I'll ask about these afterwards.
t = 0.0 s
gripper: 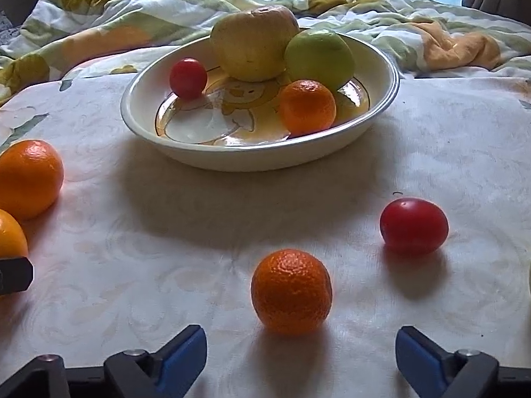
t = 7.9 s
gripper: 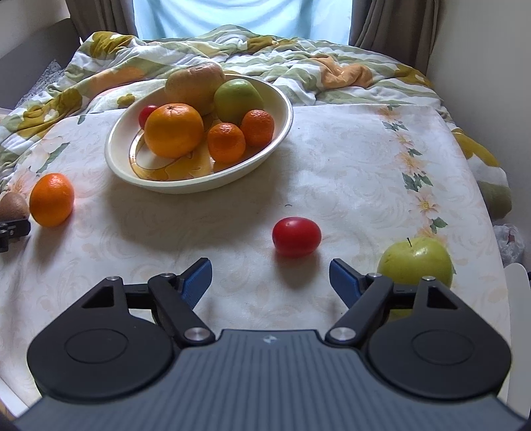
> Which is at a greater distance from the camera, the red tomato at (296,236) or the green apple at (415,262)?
The red tomato is the more distant one.
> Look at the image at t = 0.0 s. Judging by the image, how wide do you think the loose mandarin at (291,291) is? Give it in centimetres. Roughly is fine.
3 cm
